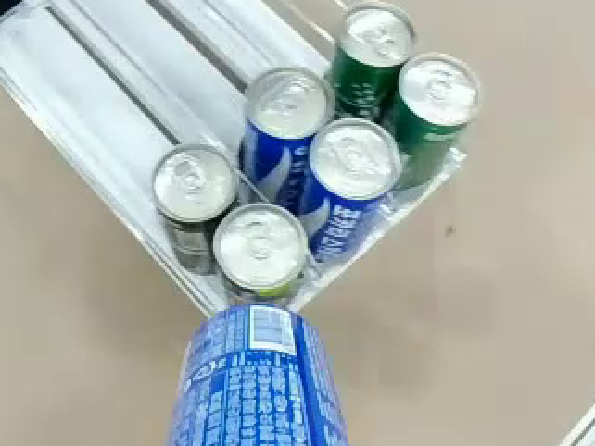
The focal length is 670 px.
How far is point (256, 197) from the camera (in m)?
0.45
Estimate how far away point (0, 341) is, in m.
0.49
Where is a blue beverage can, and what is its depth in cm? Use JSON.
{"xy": [290, 100], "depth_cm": 38.2}
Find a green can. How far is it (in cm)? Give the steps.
Location: (377, 41)
Opposite edges: (337, 51), (399, 70)
Size in pixels = √((399 - 337)² + (70 - 51)²) = 65 px
Physical size ≈ 4.0 cm
Depth = focal length × physical size / size in pixels = 670 × 4.0 / 65 = 41.2 cm
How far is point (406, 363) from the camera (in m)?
0.49
